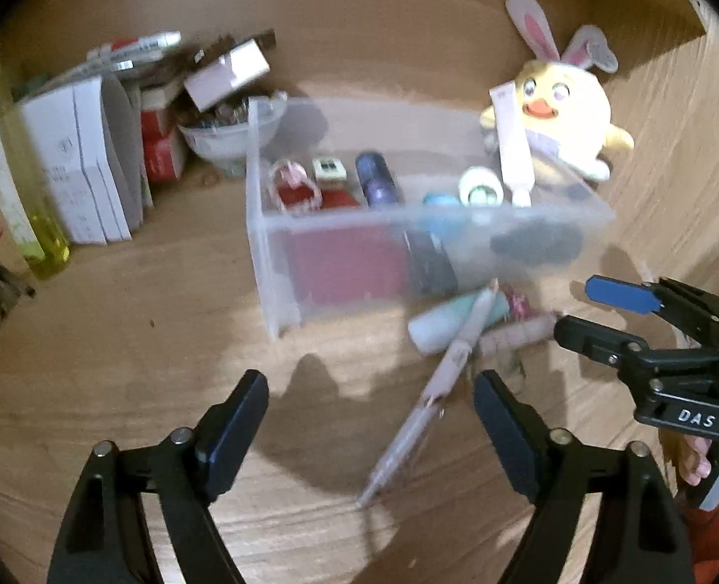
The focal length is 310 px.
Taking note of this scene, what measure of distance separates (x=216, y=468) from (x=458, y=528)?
4.45 inches

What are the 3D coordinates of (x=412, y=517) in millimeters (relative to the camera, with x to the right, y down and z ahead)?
(23, 101, 108)

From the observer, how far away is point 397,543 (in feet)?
0.327

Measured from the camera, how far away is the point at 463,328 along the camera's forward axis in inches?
6.16

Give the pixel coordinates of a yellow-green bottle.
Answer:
(28, 210)

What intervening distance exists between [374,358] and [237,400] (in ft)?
0.287

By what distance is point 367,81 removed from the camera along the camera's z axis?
0.302m

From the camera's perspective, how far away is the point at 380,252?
0.439 ft

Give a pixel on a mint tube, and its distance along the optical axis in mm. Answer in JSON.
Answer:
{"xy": [445, 319], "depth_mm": 165}

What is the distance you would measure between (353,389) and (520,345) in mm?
103

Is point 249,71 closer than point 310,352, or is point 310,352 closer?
point 310,352

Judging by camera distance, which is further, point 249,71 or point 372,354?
point 249,71

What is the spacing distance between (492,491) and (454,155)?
296 millimetres

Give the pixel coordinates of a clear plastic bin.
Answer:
[271, 275]

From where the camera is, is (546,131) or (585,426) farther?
(546,131)

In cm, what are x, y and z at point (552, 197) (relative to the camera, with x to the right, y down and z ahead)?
(17.9, -8.9, 23.4)

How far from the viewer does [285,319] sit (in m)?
0.155

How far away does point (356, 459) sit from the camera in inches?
4.93

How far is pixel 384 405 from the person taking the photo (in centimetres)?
14.4

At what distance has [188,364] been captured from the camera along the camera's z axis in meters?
0.142

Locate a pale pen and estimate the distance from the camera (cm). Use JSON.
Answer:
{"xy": [440, 378], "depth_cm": 13.8}
